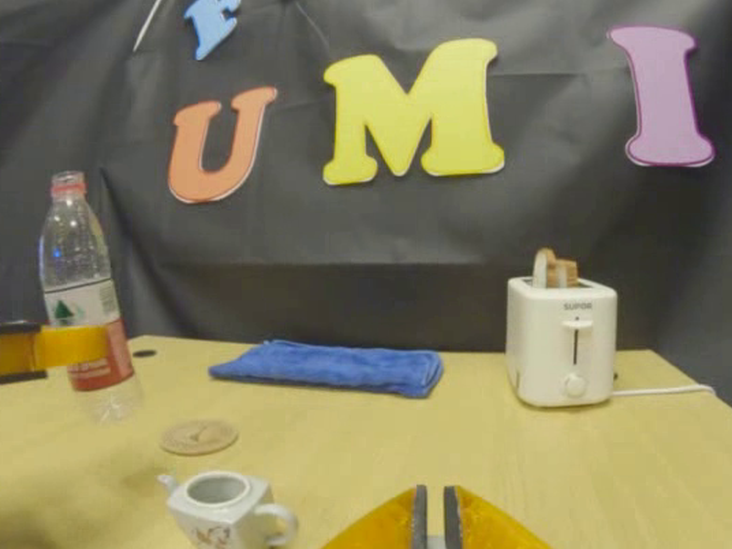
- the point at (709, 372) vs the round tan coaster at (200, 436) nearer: The round tan coaster at (200, 436)
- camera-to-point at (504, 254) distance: 28.4 inches
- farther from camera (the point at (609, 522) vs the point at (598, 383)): The point at (598, 383)
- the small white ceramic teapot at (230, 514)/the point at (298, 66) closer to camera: The small white ceramic teapot at (230, 514)
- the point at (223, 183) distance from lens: 37.7 inches
